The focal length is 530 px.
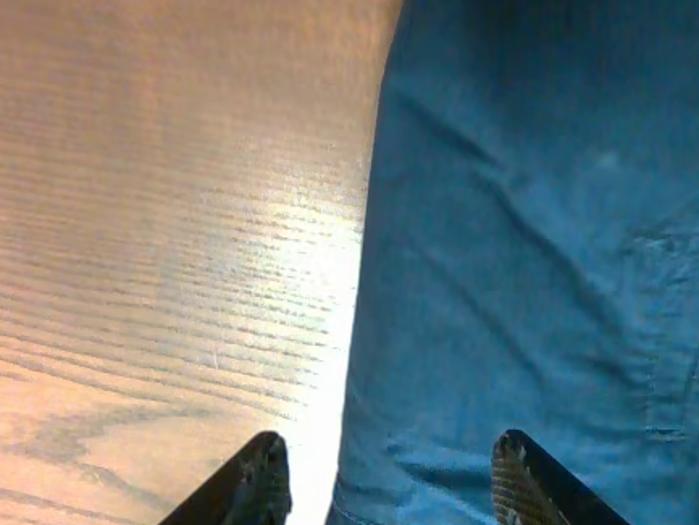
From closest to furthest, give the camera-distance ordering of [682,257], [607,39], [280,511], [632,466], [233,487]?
[233,487]
[280,511]
[607,39]
[682,257]
[632,466]

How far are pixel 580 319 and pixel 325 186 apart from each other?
0.371 ft

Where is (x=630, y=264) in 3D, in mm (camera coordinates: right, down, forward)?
(108, 1, 193)

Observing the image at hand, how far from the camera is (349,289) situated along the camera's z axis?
0.219 m

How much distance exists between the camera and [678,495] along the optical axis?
0.214m

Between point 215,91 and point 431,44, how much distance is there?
0.264 ft

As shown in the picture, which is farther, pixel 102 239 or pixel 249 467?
pixel 102 239

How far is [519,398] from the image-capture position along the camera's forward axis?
210 millimetres

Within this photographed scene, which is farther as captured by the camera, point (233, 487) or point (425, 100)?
point (425, 100)

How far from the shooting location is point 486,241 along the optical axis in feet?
0.642

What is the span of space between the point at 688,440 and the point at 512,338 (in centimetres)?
9.0

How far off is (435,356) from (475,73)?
108 mm

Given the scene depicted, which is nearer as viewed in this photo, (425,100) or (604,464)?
(425,100)

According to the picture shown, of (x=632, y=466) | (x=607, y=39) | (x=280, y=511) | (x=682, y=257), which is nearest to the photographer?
(x=280, y=511)

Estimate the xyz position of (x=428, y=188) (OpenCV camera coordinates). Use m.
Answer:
(0.030, -0.027, 0.193)

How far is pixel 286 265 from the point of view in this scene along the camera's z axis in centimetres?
21.8

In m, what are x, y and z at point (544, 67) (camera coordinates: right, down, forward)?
(0.067, -0.067, 0.175)

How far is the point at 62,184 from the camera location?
218 mm

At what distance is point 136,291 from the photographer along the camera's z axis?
0.231 metres

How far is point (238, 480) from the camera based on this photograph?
0.073 m

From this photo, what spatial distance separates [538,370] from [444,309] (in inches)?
1.85

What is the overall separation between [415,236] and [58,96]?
144 millimetres

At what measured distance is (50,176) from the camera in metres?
0.218
